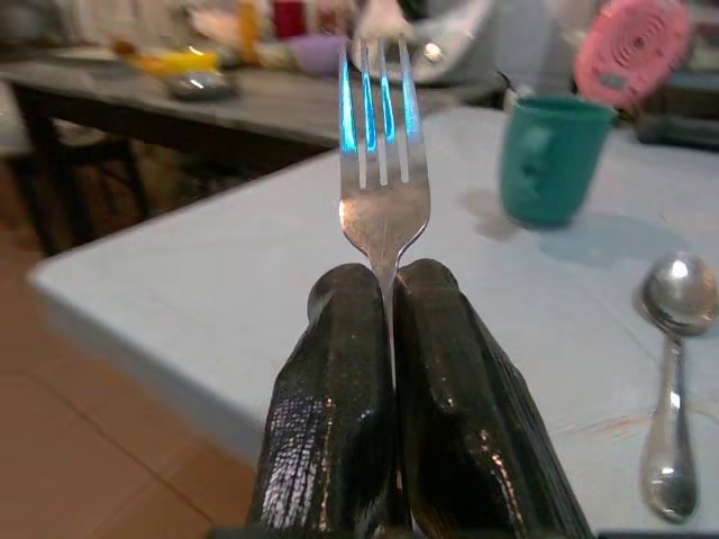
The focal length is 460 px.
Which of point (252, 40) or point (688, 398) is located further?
point (252, 40)

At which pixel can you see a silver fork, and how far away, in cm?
(381, 168), 12.2 cm

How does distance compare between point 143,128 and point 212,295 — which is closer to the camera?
point 212,295

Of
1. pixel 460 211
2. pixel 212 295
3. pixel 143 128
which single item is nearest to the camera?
pixel 212 295

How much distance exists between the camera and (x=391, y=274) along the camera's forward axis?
0.353ft

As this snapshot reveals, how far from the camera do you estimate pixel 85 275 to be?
29.7cm

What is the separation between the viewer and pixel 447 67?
0.90 m

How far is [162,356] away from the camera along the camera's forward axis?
233 mm

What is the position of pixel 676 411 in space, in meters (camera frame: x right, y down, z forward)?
(0.146, 0.069, 0.211)

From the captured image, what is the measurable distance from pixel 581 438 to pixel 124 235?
328mm

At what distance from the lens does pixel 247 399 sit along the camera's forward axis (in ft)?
0.69

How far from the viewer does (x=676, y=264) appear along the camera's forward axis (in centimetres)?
28.5

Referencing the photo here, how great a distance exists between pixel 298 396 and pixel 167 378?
7.48 inches

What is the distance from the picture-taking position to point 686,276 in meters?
0.28

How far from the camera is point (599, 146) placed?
0.34m

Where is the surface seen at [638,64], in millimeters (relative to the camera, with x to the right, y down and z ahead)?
(393, -278, 650)

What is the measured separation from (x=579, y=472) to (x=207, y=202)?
0.35 metres
